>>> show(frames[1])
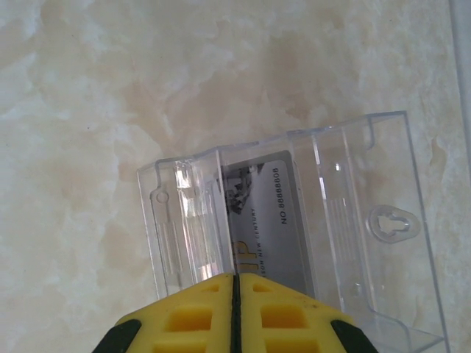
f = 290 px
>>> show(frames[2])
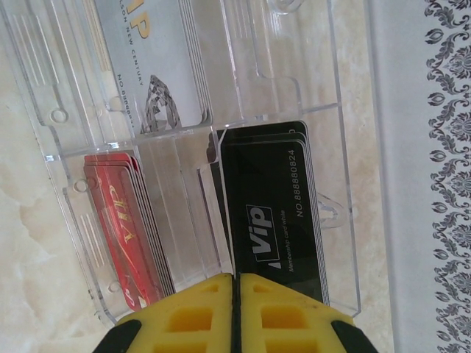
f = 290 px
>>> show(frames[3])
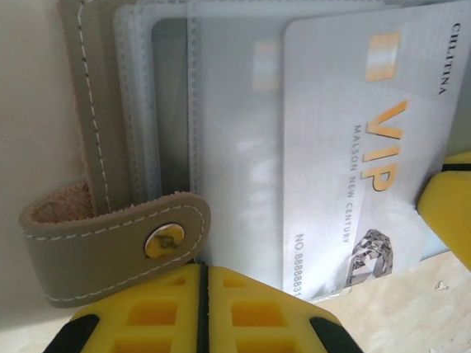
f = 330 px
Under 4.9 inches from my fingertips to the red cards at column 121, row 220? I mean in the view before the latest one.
yes
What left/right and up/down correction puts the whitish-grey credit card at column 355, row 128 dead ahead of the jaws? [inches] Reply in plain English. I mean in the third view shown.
1.6 inches to the right and 1.6 inches up, then it's aligned.
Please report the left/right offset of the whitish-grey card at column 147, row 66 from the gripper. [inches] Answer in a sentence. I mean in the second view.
It's 1.4 inches to the left.
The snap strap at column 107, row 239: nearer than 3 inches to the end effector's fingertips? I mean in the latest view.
yes
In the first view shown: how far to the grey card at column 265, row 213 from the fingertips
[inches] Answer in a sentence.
It measures 1.8 inches.
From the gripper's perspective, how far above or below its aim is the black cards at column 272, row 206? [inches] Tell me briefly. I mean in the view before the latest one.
Around 0.4 inches up, I think.
